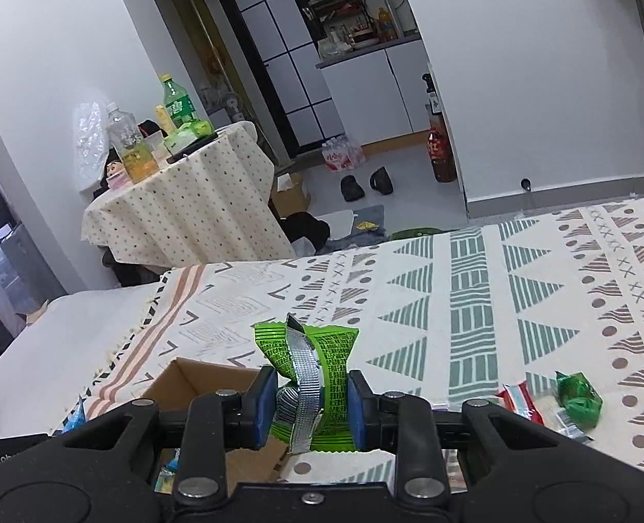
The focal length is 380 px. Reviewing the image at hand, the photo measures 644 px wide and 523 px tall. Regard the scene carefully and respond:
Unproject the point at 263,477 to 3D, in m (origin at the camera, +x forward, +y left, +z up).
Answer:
(0.316, 0.054, -0.201)

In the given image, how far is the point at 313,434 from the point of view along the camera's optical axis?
12.4cm

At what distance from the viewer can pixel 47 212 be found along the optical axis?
4.669ft

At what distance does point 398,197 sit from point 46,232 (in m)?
1.764

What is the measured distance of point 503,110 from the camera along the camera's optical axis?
128.0 centimetres

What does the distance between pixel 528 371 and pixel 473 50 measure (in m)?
1.272

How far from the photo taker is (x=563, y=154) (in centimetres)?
128.3

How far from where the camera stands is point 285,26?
9.274 ft

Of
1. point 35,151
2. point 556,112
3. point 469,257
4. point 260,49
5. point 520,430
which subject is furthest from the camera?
point 260,49

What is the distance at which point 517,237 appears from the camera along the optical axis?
54.0 centimetres

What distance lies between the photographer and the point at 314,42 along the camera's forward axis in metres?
2.832

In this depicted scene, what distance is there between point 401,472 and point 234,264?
32.48 inches

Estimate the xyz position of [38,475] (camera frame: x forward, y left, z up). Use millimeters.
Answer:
(45, 49, -36)

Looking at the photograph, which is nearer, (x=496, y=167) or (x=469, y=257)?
(x=469, y=257)

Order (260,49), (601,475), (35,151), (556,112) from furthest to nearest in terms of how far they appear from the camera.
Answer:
(260,49)
(35,151)
(556,112)
(601,475)

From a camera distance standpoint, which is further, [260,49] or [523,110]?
[260,49]

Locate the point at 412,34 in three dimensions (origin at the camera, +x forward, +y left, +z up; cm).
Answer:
(228.5, -63.2, 157.4)

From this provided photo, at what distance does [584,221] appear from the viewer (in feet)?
1.621

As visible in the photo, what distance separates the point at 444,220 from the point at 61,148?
183.1 cm

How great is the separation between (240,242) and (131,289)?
337 mm

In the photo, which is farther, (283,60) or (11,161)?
(283,60)

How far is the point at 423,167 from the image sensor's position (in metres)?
2.200

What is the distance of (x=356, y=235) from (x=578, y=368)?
1.478 m
